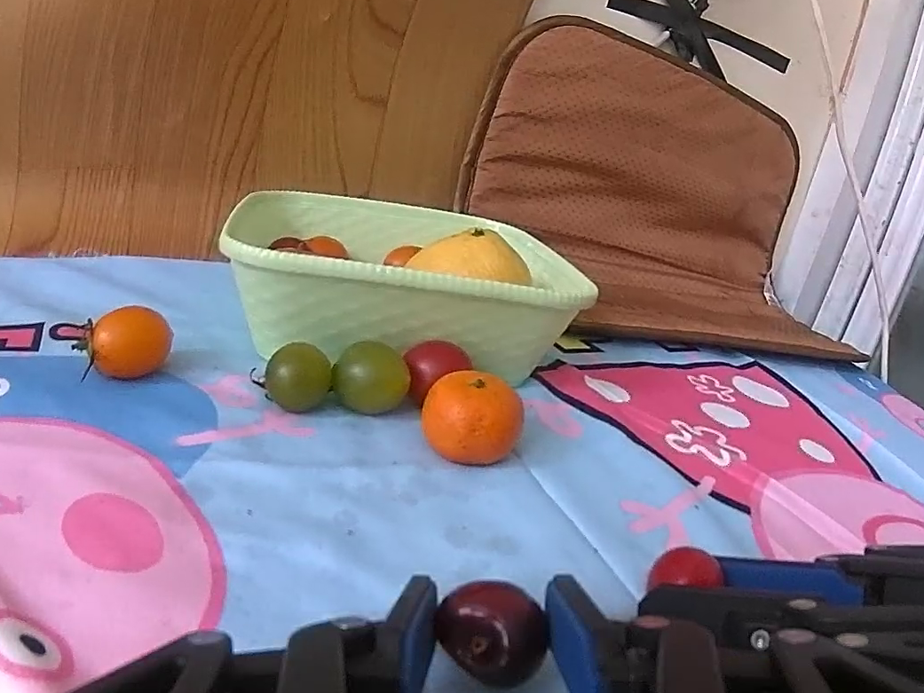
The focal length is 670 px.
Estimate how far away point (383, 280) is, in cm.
25.7
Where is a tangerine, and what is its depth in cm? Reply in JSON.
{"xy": [472, 416], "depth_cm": 23.9}
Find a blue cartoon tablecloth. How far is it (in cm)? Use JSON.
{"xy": [324, 485], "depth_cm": 21.9}
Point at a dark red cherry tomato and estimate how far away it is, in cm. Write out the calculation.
Pixel: (491, 645)
Edges: (454, 591), (535, 672)
Size in the image = √((535 - 454)² + (672 - 591)²) = 115 px
Real size ≈ 2.7 cm
Depth = focal length × real size / size in the image = 670 × 2.7 / 115 = 15.7 cm
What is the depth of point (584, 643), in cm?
11.8
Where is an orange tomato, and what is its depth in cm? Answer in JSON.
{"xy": [130, 342], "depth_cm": 23.2}
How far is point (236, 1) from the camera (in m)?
0.346
